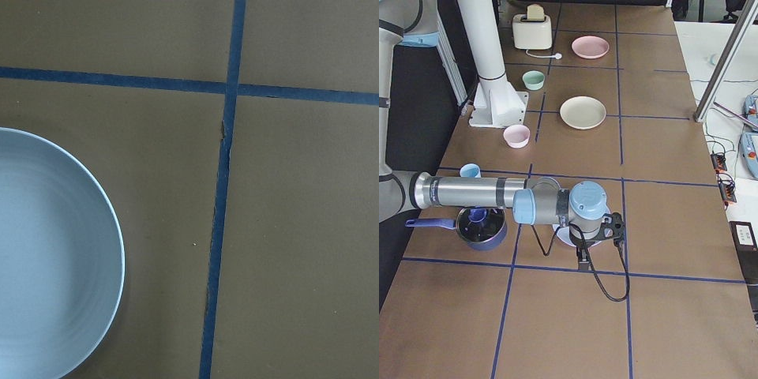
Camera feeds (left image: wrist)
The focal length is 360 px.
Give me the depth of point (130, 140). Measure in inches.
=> 13.0 in or so.
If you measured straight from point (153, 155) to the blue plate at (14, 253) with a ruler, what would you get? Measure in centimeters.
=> Roughly 15.8 cm.
